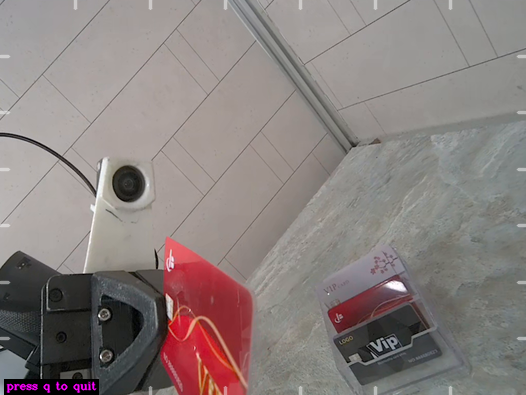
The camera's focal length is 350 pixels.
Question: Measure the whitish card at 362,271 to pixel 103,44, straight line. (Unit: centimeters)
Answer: 61.5

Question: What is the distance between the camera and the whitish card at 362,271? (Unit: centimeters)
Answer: 42.2

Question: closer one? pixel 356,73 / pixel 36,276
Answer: pixel 36,276

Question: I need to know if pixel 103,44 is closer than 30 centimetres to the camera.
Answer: Nope.

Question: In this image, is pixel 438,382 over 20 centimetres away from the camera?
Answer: Yep.

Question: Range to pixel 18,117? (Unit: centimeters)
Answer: 60.6

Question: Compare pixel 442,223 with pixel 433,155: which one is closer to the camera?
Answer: pixel 442,223

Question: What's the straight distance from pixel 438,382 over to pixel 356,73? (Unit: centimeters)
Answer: 54.0

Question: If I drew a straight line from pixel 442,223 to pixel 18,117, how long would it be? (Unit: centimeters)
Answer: 72.4

